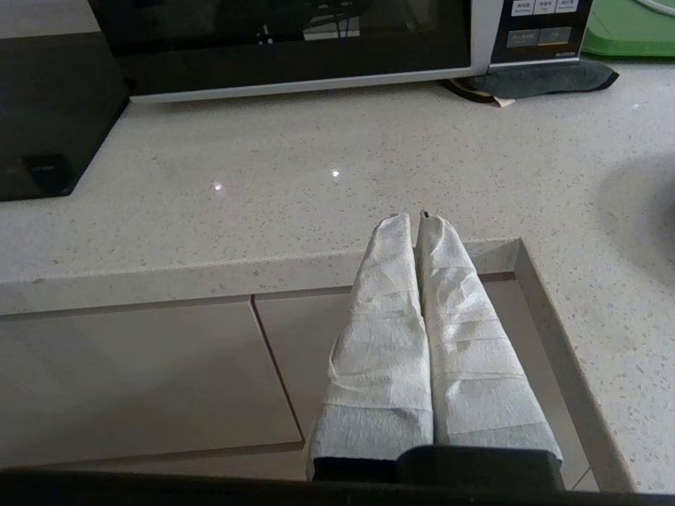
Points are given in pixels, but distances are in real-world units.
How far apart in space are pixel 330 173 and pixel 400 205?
76mm

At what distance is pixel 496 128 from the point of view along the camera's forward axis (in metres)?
0.430

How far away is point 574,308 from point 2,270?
40.1 cm

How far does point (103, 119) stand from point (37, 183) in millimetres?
105

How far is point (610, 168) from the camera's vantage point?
0.361 metres

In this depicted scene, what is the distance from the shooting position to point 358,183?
0.391 metres

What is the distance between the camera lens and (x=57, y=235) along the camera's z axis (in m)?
0.363

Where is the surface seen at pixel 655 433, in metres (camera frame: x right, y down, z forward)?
(0.161, 0.091, 0.216)

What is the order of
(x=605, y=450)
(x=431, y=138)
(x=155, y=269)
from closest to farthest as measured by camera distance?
(x=605, y=450) < (x=155, y=269) < (x=431, y=138)

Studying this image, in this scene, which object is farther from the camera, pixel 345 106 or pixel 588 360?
pixel 345 106

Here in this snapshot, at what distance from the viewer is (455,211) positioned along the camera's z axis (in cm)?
34.8

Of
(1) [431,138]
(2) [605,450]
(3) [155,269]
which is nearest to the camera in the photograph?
(2) [605,450]

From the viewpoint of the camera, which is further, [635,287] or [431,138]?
[431,138]

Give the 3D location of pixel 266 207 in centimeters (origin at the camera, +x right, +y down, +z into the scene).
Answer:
(-5.8, -3.7, 37.3)

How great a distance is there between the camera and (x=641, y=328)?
0.846 feet

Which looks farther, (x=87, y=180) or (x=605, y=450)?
(x=87, y=180)

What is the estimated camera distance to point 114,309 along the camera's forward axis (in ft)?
1.093

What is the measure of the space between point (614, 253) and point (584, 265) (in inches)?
1.02

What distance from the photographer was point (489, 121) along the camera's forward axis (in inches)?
17.33

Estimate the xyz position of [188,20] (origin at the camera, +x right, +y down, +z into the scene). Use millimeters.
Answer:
(-139, -216, 427)

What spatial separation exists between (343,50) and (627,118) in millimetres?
281

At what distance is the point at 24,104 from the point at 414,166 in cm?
42.8

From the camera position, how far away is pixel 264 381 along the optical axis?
17.10 inches
